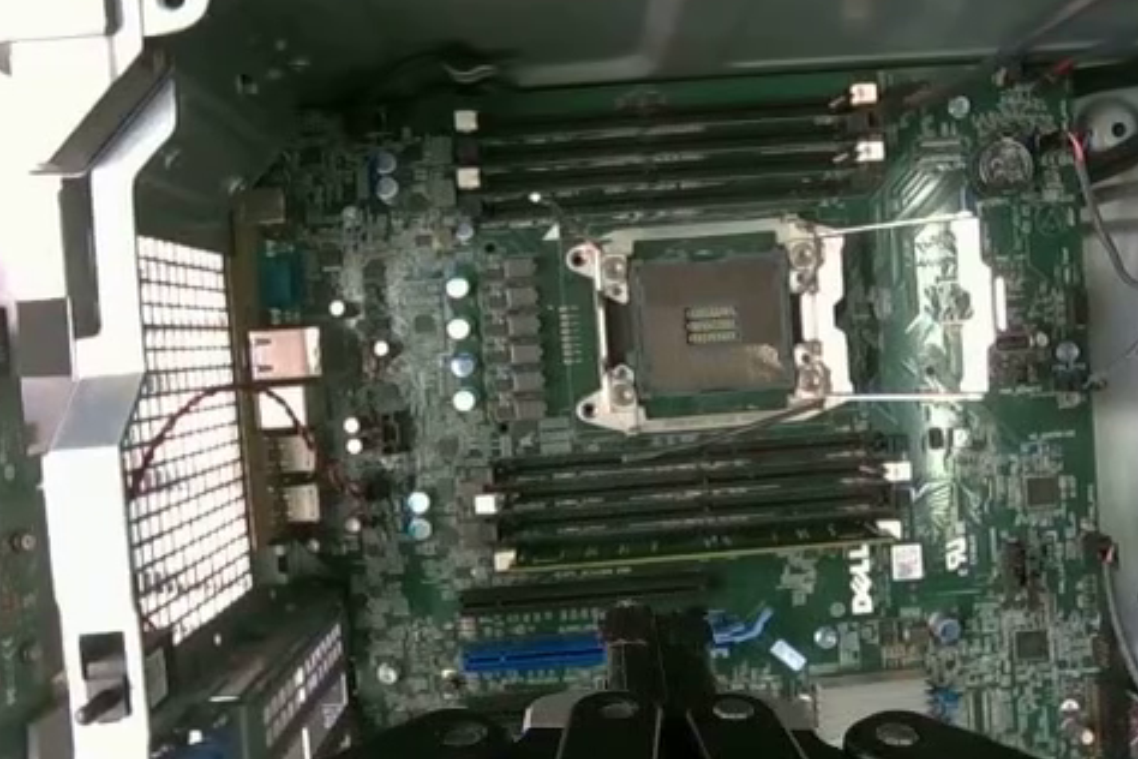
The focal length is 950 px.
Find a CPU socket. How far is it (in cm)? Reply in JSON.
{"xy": [716, 313], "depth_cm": 35.0}
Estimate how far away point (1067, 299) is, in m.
0.354
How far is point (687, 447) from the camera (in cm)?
35.1
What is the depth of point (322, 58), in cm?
29.3
